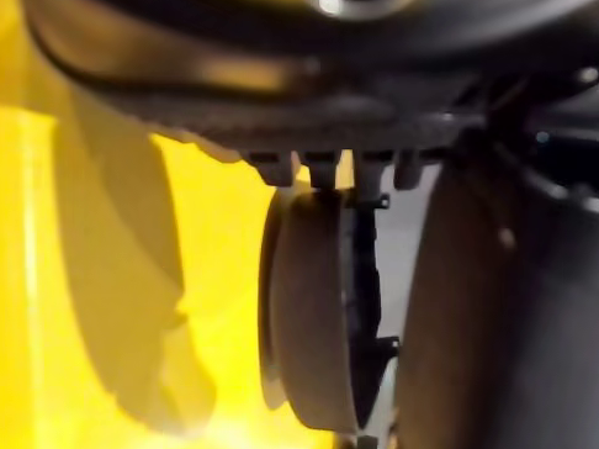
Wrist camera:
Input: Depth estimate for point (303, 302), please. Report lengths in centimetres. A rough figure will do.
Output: 16 cm
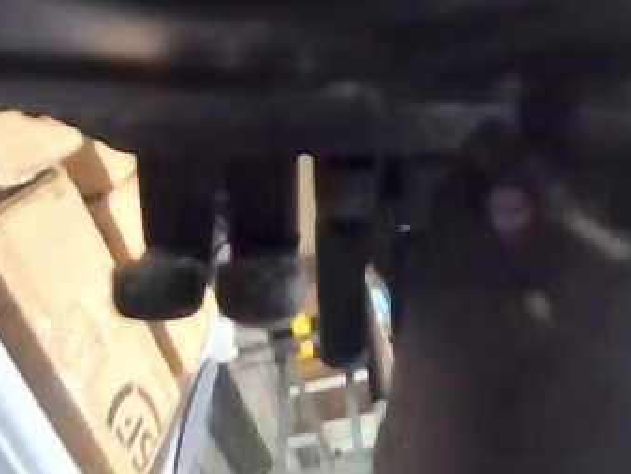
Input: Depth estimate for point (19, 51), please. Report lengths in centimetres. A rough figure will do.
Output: 5 cm
